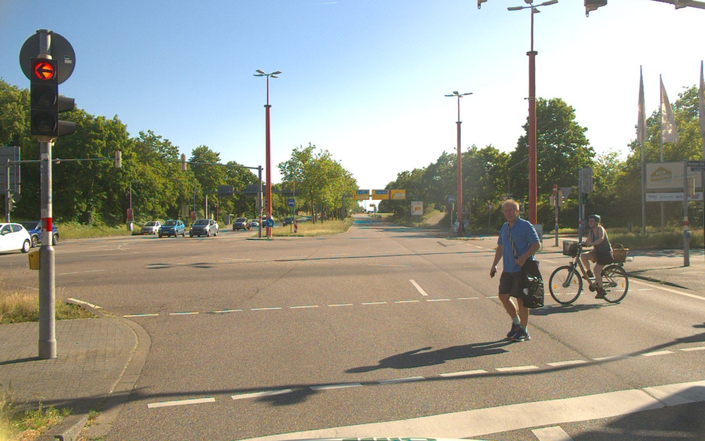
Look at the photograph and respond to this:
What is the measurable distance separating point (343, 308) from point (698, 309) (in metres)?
6.43

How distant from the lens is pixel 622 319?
947 cm

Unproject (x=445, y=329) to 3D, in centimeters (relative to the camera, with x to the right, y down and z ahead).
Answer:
(125, 154, 849)

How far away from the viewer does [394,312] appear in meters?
10.1

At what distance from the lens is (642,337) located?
8029mm

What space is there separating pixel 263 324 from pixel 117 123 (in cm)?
6263

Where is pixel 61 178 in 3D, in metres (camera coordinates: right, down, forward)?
(-30.79, -3.85, 61.56)

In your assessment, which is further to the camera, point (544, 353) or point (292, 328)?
point (292, 328)

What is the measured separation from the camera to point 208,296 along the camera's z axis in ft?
39.6

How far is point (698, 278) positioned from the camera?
15.8m

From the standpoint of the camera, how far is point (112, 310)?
33.6 feet

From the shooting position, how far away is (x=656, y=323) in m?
9.13

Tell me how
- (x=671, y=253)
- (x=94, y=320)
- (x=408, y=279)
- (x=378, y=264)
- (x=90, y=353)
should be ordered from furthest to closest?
(x=671, y=253)
(x=378, y=264)
(x=408, y=279)
(x=94, y=320)
(x=90, y=353)

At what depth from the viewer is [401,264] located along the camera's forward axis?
20.2 metres

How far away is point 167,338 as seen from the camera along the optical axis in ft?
25.8

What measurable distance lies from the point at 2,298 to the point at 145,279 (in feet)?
17.9

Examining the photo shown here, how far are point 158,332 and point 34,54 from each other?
12.5ft

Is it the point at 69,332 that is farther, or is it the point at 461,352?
the point at 69,332

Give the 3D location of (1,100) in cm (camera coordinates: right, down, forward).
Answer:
(-4672, -1456, 7770)

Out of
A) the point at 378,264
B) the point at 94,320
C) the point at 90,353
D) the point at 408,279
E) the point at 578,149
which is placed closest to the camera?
the point at 90,353

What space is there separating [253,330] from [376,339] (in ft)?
5.98

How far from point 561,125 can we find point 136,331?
6249cm

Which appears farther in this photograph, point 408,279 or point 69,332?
point 408,279
